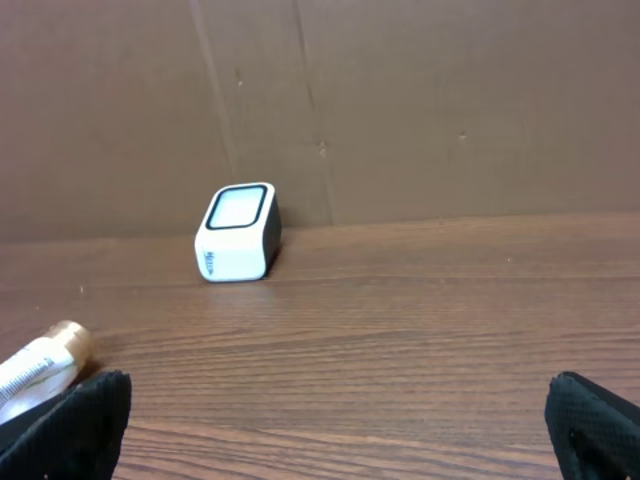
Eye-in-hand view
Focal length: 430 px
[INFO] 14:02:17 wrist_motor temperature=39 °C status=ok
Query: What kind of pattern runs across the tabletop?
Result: It has a brown wood-grain pattern with mostly horizontal streaks.
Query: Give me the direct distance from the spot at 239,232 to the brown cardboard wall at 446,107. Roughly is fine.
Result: 31 cm
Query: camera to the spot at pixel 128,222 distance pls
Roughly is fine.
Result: 78 cm
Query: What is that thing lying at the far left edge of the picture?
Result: It looks like a white tube or bottle with a gold-coloured cap, lying on its side and partly out of view.
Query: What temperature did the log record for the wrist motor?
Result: 39 °C
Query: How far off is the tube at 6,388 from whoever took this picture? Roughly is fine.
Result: 36 cm
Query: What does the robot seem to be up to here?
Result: It may be about to pick something up from the table, as its gripper is open and empty, but the exact task isn't clear.
